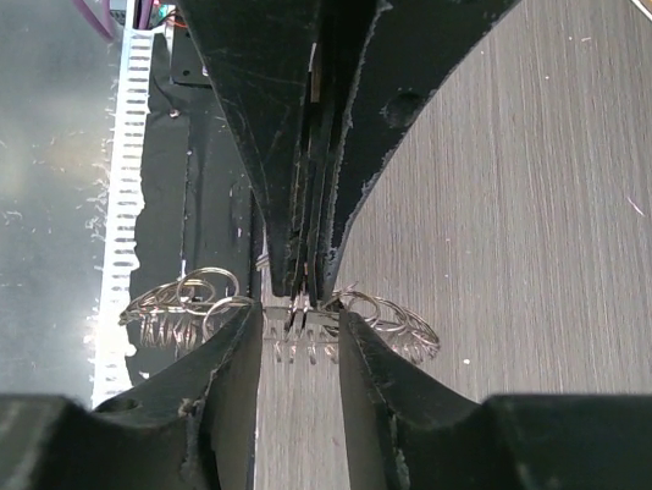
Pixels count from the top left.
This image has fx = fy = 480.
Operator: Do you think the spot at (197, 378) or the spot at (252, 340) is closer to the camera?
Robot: The spot at (197, 378).
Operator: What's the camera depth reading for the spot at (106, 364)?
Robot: 39.4 cm.
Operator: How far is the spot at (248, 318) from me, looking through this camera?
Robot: 12.9 cm.
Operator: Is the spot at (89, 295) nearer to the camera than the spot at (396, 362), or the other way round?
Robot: The spot at (396, 362).
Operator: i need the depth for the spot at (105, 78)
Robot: 44.0 cm.
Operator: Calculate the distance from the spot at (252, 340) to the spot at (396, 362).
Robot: 3.5 cm.
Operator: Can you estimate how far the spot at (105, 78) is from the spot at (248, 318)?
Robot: 40.2 cm.
